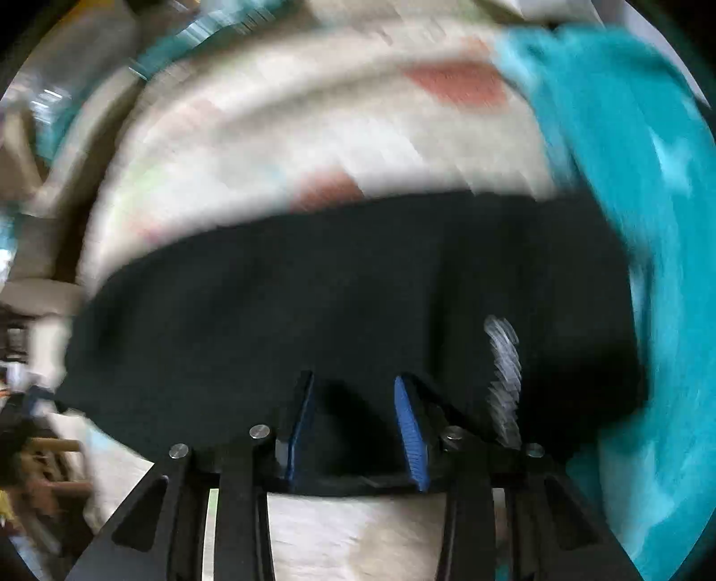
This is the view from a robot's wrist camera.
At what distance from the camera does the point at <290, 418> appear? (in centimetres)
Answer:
8.4 cm
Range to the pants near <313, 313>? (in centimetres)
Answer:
14.2 cm
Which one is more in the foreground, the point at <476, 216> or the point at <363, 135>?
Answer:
The point at <476, 216>
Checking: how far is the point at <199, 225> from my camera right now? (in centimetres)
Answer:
19.7 cm
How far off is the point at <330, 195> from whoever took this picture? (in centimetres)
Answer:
17.8 cm
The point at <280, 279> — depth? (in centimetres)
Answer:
15.3 cm
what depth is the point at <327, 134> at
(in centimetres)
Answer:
19.4 cm
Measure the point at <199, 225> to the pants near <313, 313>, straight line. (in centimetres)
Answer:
14.1 cm
